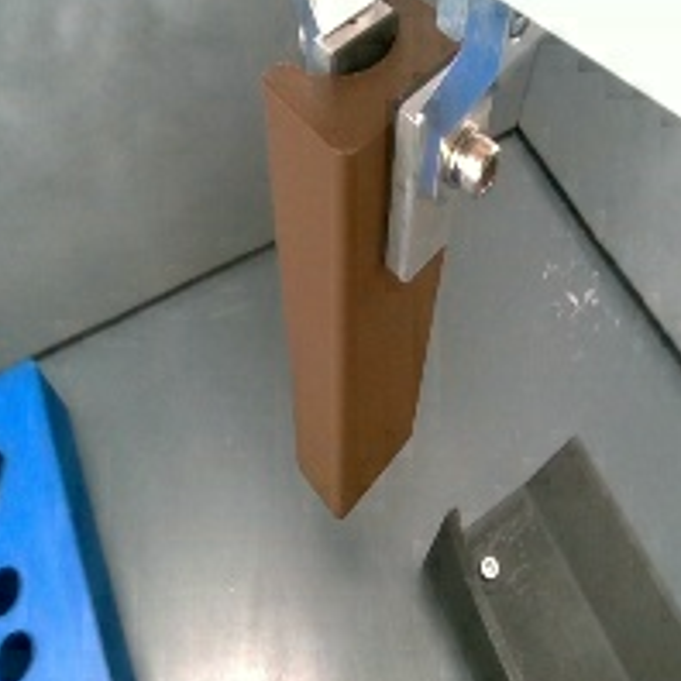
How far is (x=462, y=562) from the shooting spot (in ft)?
0.885

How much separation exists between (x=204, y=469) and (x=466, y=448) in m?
0.172

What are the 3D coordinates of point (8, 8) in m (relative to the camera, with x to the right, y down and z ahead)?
(-0.206, -0.155, 0.330)

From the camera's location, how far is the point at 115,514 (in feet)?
1.111

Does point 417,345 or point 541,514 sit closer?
point 417,345

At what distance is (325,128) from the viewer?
11.9cm

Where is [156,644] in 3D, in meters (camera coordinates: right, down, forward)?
(-0.105, 0.130, 0.310)

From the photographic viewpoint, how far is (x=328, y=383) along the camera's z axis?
175 mm

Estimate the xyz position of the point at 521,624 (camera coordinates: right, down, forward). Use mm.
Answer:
(105, 123, 312)

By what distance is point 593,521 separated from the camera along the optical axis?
12.46 inches

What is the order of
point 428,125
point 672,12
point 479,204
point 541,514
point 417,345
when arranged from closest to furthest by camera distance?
point 672,12 → point 428,125 → point 417,345 → point 541,514 → point 479,204

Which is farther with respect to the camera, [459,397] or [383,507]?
[459,397]

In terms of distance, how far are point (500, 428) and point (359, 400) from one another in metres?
0.211

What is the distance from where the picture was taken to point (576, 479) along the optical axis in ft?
1.062

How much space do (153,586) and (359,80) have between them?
0.900 ft

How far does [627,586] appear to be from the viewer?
30.3 centimetres

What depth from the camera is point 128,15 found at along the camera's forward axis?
0.353 metres

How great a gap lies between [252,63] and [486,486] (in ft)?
0.903

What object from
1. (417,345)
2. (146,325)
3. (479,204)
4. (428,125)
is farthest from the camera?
(479,204)

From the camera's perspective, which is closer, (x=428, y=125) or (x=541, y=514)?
(x=428, y=125)

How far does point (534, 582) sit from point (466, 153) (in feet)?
0.872

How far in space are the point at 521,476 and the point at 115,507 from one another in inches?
10.29

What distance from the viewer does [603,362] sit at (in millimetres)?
390
